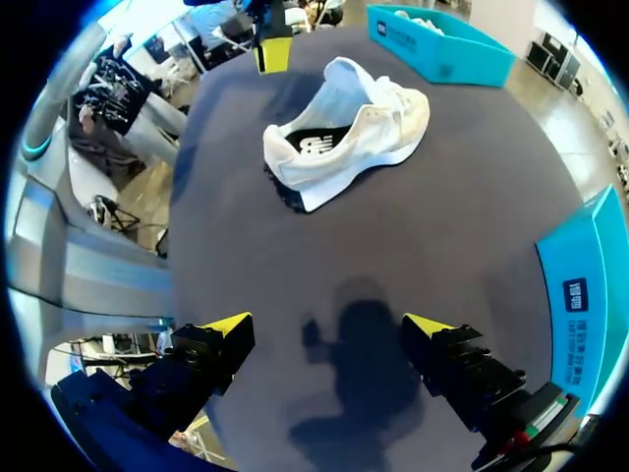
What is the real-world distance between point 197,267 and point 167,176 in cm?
189.9

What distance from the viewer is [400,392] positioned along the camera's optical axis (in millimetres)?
209

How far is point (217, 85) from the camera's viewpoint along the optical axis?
1.543 feet

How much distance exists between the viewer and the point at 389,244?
0.26 m

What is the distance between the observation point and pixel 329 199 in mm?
283

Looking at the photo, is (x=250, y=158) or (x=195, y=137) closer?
(x=250, y=158)

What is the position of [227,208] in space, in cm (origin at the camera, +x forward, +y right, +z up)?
(31.7, -17.0, 5.5)

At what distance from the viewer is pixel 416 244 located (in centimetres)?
25.7

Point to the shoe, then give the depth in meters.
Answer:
(377,113), 0.200 meters

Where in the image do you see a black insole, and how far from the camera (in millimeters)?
(313, 146), 244 millimeters

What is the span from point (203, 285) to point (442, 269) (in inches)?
14.15

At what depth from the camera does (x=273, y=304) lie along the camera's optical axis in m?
0.27

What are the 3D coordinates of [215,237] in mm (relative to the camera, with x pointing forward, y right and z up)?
(307, -187, 7)

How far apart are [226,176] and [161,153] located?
143.4 cm

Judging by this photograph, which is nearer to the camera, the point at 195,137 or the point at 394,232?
the point at 394,232

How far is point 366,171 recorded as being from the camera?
294 millimetres

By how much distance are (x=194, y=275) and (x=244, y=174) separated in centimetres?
19.7

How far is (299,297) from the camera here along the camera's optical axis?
26.3cm

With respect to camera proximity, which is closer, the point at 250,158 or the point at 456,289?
the point at 456,289
